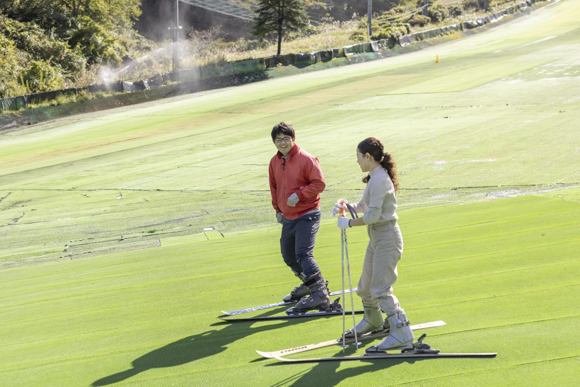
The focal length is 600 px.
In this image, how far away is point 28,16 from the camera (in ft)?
172

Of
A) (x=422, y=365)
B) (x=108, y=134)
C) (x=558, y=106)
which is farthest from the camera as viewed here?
(x=108, y=134)

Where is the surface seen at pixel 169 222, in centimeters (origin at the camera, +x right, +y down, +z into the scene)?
(-291, 69, 1440)

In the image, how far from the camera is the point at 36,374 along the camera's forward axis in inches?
237

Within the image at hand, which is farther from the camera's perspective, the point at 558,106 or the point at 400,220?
the point at 558,106

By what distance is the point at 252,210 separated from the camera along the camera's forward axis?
1484 cm

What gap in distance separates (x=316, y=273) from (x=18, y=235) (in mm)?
10283

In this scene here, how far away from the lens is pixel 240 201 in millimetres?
16000

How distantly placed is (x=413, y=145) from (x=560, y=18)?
46.6m

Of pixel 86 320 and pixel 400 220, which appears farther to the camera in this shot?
pixel 400 220

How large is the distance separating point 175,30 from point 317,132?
22646 millimetres

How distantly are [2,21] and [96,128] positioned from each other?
22.6 metres

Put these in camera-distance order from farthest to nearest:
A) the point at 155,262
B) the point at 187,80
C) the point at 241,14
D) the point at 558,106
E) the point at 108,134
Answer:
the point at 241,14, the point at 187,80, the point at 108,134, the point at 558,106, the point at 155,262

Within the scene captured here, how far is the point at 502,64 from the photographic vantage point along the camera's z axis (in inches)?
1510

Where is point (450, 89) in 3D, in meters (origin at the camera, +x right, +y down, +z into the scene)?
(8.61, -5.61, 32.03)

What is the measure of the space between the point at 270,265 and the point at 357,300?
2.23 metres

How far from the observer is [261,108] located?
109ft

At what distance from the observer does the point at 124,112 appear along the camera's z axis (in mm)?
37031

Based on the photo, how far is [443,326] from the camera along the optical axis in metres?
6.06

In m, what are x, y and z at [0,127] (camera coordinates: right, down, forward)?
(-16.34, -3.71, 33.66)

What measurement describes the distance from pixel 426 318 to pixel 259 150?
17412mm

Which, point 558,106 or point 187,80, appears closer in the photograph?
point 558,106

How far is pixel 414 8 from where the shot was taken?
7262 centimetres
